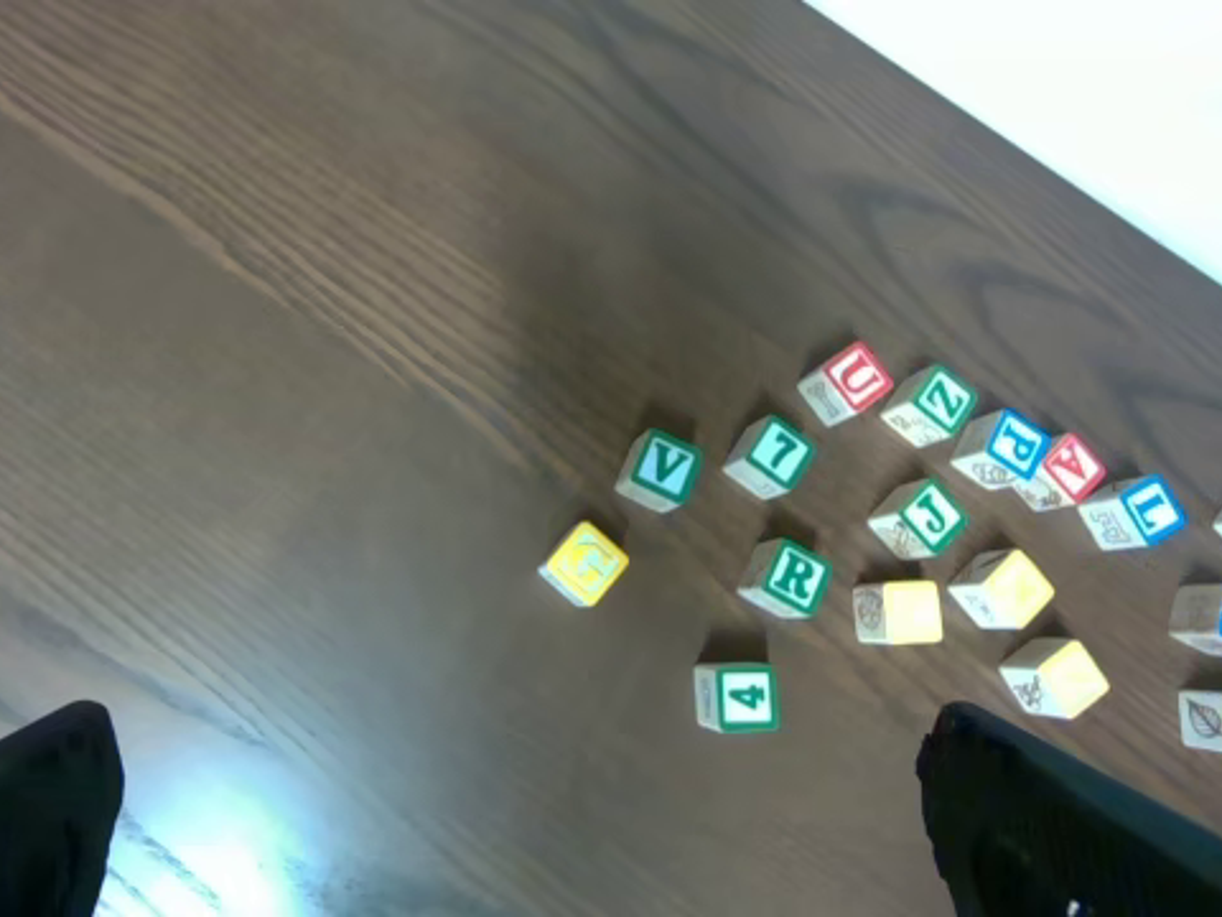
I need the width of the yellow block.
About 1.2 inches.

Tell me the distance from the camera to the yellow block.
About 15.5 inches.

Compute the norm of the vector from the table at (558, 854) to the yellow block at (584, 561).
About 5.6 inches.

